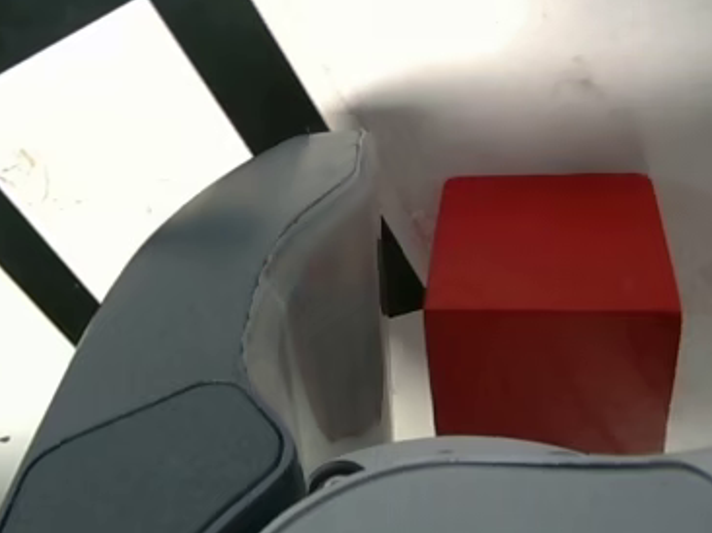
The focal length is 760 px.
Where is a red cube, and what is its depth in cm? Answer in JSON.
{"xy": [551, 310], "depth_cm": 11.8}
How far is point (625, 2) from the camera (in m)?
0.128
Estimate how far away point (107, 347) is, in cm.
8.4
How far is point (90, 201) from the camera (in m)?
0.173
